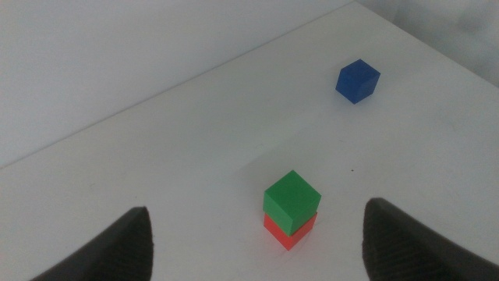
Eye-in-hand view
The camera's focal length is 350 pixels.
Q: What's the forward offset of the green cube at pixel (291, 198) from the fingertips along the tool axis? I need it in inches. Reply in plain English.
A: The green cube at pixel (291, 198) lies ahead of the gripper tips, along the gripper axis, by 9.9 inches.
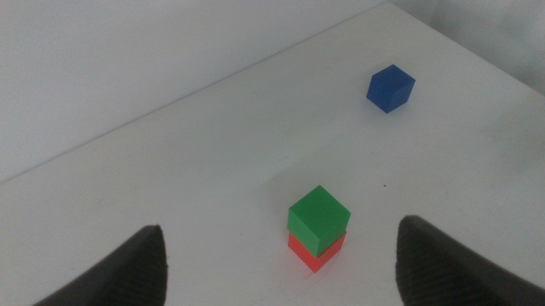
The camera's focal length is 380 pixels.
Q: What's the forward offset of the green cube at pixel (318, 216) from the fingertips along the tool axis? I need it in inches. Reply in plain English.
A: The green cube at pixel (318, 216) lies ahead of the gripper tips, along the gripper axis, by 9.9 inches.
